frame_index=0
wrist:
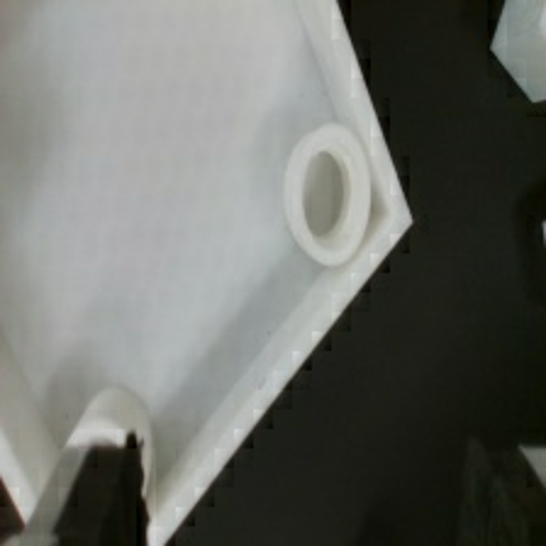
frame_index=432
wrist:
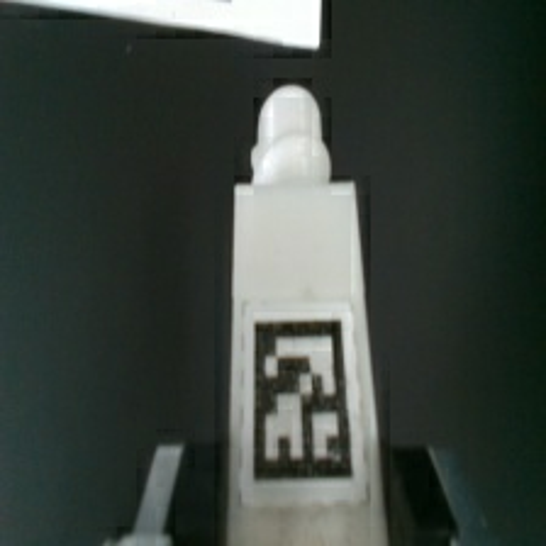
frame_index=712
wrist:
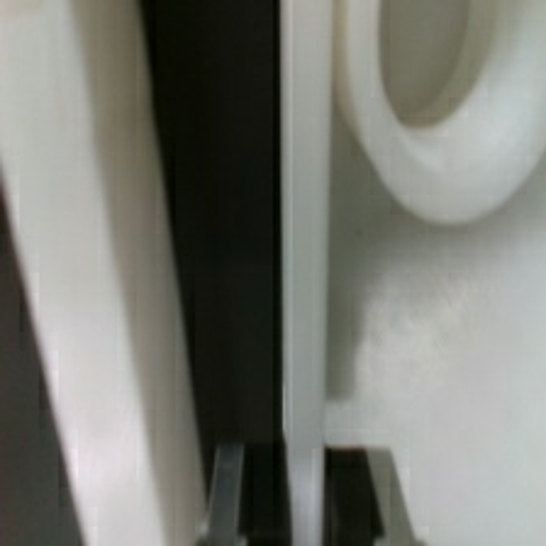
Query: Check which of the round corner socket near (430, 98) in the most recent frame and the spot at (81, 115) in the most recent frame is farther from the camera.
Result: The round corner socket near (430, 98) in the most recent frame
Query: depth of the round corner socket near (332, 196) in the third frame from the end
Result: 7.3 inches
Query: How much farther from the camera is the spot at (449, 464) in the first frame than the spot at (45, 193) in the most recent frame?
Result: 5.0 inches
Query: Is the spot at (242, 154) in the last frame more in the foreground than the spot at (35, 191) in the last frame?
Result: No
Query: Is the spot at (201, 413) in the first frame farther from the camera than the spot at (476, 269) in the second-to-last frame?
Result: No
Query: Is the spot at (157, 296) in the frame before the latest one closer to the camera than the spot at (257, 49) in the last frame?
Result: No
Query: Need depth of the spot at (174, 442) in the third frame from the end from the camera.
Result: 7.1 inches
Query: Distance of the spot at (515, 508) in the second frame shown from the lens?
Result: 7.9 inches
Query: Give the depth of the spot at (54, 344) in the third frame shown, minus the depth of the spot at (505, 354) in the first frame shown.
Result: -4.8 inches
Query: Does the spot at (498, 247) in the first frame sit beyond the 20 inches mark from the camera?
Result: No
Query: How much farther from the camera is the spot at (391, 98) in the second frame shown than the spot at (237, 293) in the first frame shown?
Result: 1.3 inches
